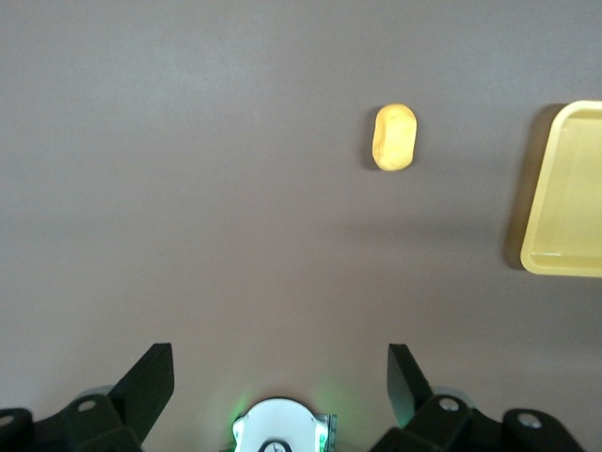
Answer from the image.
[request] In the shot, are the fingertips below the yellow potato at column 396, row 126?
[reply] yes
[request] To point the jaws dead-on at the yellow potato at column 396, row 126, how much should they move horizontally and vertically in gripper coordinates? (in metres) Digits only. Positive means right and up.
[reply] (0.134, 0.172)
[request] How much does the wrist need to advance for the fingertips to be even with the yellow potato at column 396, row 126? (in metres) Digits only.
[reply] 0.342
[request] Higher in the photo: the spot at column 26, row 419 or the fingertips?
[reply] the fingertips
